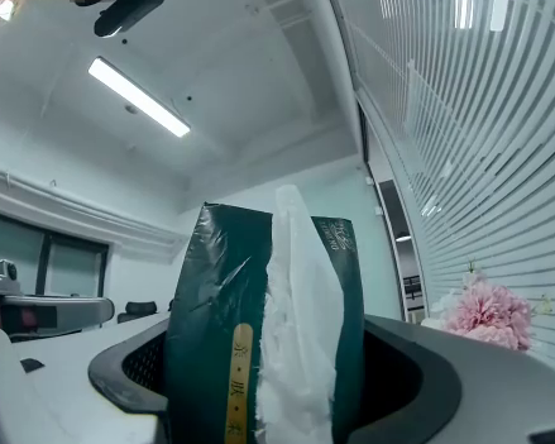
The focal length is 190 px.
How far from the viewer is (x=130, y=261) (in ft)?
8.037

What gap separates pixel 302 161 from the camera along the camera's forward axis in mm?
2525

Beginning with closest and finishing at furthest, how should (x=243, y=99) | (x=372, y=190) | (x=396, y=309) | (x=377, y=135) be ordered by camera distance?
(x=377, y=135) < (x=396, y=309) < (x=372, y=190) < (x=243, y=99)

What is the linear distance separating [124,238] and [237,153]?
7.536ft

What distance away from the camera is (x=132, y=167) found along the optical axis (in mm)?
2615

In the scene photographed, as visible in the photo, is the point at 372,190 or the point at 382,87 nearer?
the point at 382,87

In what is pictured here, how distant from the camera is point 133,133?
7.693 ft

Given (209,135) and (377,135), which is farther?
(209,135)

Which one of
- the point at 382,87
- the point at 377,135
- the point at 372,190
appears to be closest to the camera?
the point at 382,87

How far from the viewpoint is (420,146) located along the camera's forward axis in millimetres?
588

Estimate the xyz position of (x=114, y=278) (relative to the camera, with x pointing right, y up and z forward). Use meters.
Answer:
(-2.325, -0.837, 2.150)

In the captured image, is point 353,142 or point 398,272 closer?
point 398,272

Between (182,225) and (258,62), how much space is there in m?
2.845

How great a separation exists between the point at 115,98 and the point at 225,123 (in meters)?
1.629

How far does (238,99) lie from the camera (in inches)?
91.88

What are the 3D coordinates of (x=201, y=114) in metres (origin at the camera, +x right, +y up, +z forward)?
(-1.083, 1.562, 2.417)

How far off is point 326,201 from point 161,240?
2.752 m

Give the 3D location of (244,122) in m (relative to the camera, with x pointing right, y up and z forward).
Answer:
(-0.495, 1.548, 2.718)

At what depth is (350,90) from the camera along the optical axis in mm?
1264

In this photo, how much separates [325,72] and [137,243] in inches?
147.75

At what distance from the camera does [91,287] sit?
2012 millimetres

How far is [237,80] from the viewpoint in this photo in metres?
2.063

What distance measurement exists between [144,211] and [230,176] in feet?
5.176
